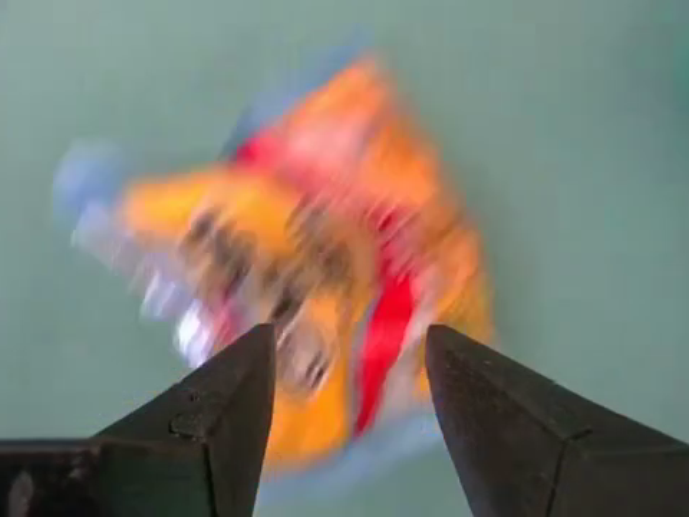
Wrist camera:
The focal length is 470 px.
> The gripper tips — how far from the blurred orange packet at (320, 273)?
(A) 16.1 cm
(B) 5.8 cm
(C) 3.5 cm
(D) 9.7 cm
(B) 5.8 cm
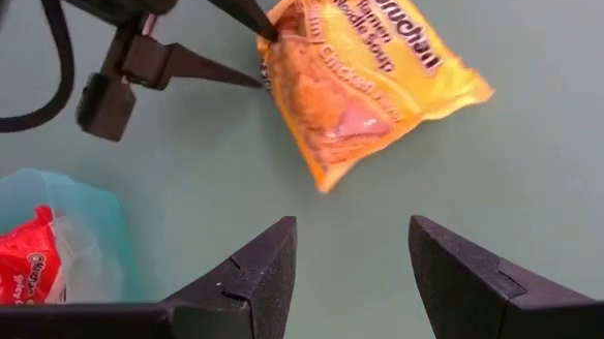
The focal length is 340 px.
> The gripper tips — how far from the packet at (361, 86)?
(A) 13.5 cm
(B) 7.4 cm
(A) 13.5 cm
